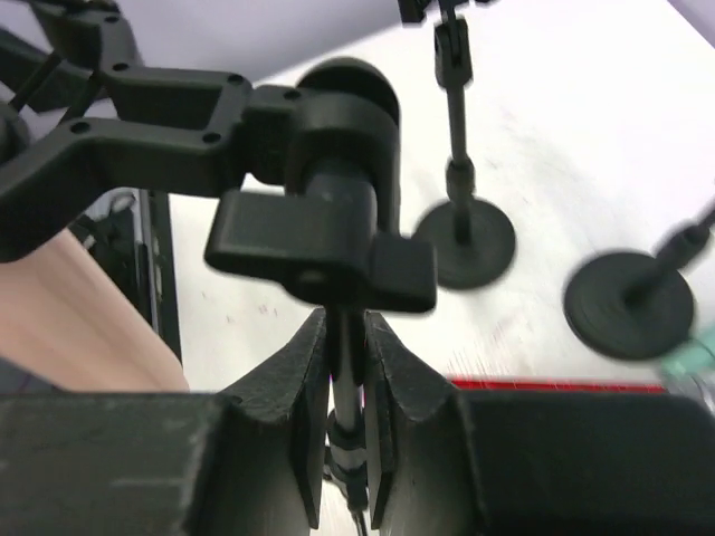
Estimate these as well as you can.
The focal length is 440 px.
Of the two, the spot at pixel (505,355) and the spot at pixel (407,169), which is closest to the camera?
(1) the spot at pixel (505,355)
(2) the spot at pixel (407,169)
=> 1
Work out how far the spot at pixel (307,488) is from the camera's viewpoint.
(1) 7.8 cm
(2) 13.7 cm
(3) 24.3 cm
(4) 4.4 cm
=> 1
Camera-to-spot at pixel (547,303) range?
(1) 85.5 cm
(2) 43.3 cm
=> 2
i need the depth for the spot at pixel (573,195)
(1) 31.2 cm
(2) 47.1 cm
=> 2
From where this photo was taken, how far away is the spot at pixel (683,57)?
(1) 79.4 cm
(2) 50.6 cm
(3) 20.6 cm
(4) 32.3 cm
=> 2
